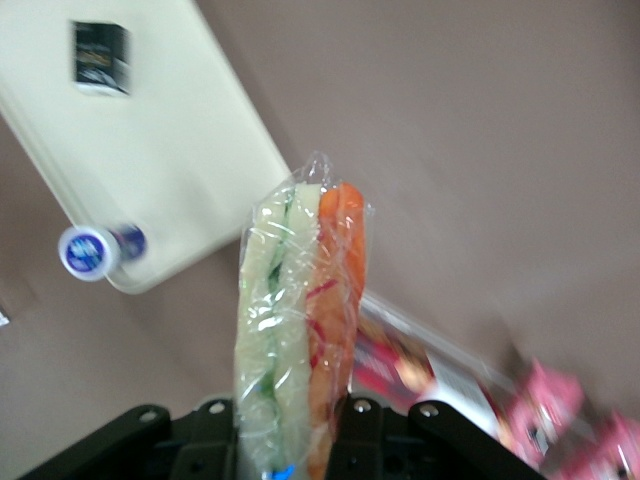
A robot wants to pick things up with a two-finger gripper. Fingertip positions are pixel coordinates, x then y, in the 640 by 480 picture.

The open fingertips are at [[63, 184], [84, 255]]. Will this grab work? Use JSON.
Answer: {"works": false, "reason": "finger_hits_object"}

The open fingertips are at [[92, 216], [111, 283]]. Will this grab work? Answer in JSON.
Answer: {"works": true}

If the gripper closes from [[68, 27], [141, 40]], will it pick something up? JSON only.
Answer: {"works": true}

